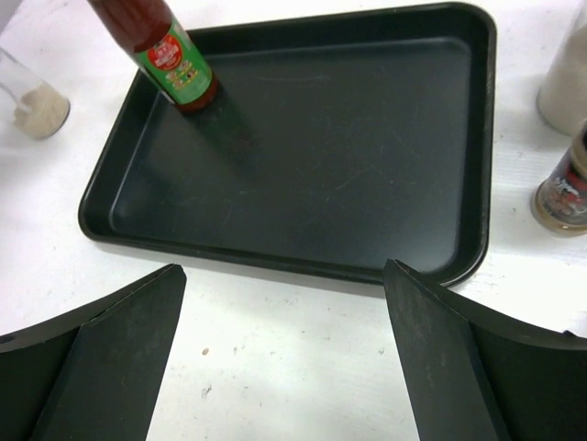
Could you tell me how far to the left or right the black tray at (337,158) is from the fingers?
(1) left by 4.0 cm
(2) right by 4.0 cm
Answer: 2
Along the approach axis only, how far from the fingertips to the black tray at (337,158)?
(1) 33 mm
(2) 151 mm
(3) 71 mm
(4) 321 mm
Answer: 2
